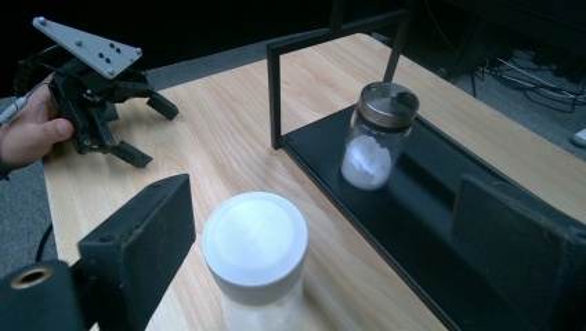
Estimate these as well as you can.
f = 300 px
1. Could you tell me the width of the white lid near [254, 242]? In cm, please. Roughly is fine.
About 5cm, judging by the image.
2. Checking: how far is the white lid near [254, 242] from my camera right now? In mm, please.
Estimated at 146mm.
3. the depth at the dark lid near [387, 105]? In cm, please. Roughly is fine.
25cm.
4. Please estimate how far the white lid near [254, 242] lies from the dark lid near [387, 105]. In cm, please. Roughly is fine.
Around 17cm.
